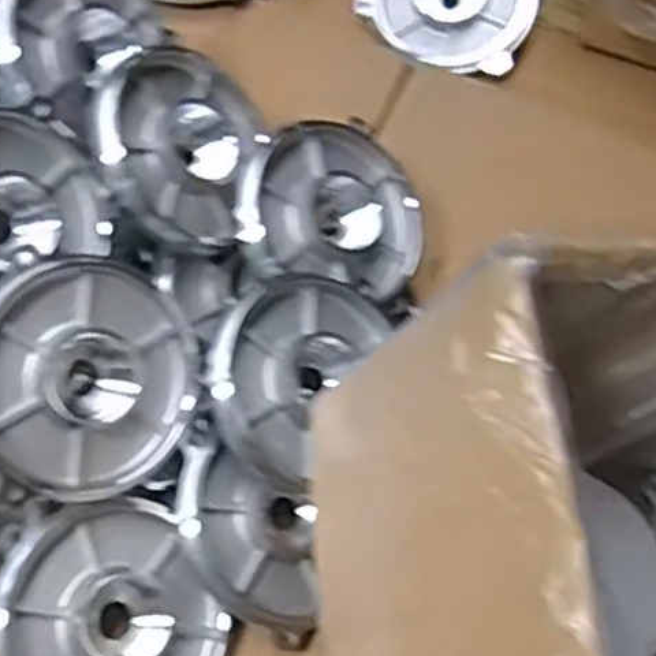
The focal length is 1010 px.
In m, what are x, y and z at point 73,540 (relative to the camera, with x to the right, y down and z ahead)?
(-0.121, 0.101, 0.473)

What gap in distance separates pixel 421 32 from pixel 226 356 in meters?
0.37

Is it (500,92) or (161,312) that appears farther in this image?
(500,92)

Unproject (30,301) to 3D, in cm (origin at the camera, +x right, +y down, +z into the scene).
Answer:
(-13.7, -1.2, 45.9)

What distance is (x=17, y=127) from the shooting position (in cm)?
48.0

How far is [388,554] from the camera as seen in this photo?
38.1cm

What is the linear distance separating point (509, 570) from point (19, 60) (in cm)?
35.5

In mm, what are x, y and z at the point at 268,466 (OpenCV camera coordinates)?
(-30, 70, 510)

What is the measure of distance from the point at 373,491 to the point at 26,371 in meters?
0.17

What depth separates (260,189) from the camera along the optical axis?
542mm

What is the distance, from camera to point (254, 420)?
0.50 metres

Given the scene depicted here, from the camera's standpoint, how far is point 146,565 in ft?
1.60

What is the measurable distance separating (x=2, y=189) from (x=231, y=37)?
1.002ft

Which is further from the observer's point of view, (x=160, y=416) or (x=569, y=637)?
(x=160, y=416)

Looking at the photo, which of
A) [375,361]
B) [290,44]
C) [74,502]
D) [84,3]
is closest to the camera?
[375,361]

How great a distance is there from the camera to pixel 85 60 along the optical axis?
536mm

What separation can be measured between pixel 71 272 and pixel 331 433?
144mm

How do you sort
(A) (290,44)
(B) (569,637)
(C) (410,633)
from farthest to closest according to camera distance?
(A) (290,44) → (C) (410,633) → (B) (569,637)

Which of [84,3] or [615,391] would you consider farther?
[84,3]

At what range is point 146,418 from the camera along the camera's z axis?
486 mm

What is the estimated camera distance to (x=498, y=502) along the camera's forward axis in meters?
0.34

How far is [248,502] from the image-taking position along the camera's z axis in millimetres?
508

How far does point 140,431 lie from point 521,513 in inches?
8.48
